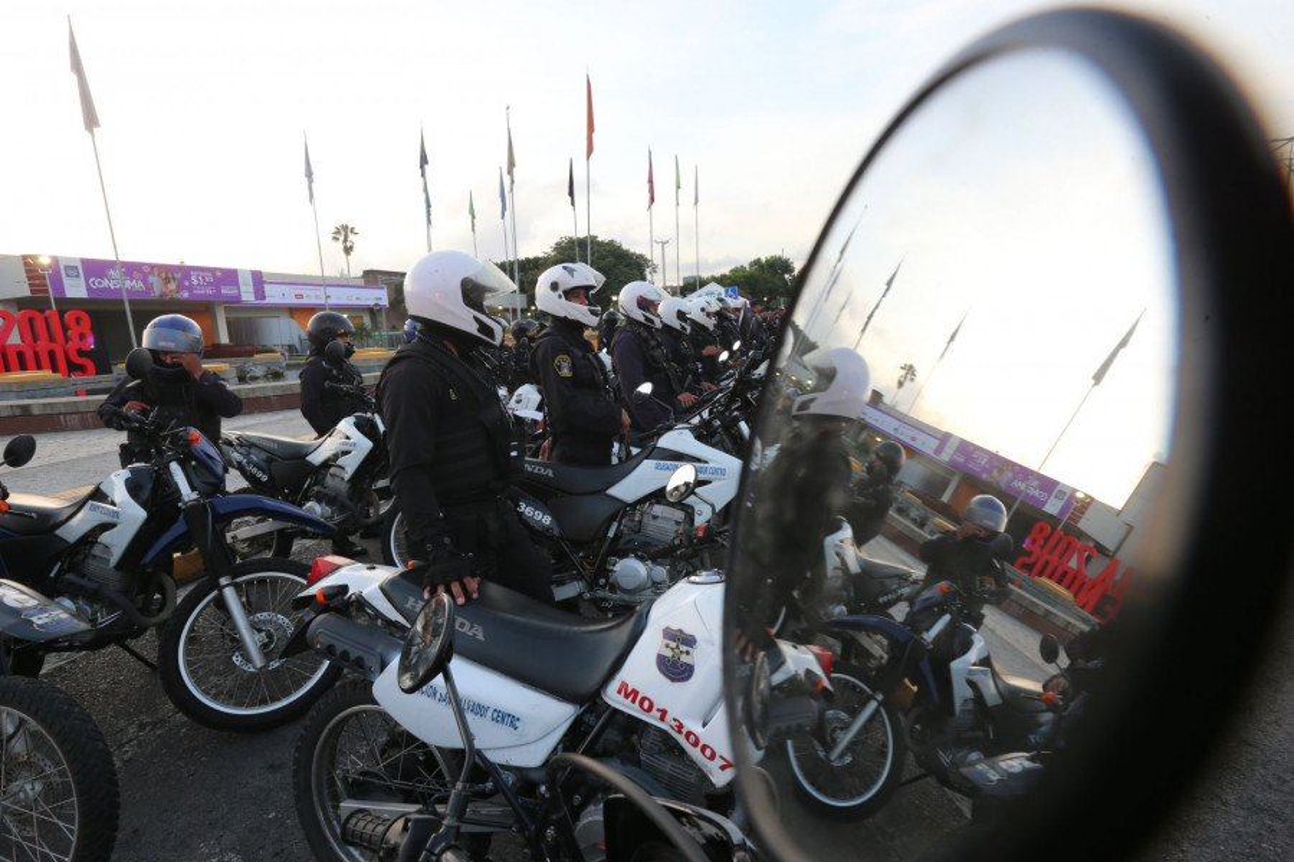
**Question:** Determine whether the white motorcycle seen at 613,517 or the surface at 1218,529 is closer to the camera.
(A) the white motorcycle seen at 613,517 (B) the surface at 1218,529
**Answer:** (B) the surface at 1218,529

**Question:** Quick one: depth of the officer in dark uniform seen at 456,436?
(A) 1.40 meters (B) 2.71 meters (C) 0.72 meters
**Answer:** (B) 2.71 meters

**Question:** What is the distance between the camera and the motorcycle seat seen at 532,638?
(A) 1.07 meters (B) 2.05 meters
**Answer:** (B) 2.05 meters

**Question:** How far are the white motorcycle seen at 613,517 and the motorcycle seat seen at 532,638 from each other?
(A) 0.83 meters (B) 1.53 meters
**Answer:** (B) 1.53 meters

**Question:** Estimate depth: the motorcycle front fender seen at 232,513.
(A) 3.13 meters (B) 6.76 meters (C) 4.60 meters
**Answer:** (A) 3.13 meters

**Question:** What is the distance between the camera and the surface at 1173,490?
(A) 1.33 meters (B) 0.76 meters
**Answer:** (B) 0.76 meters

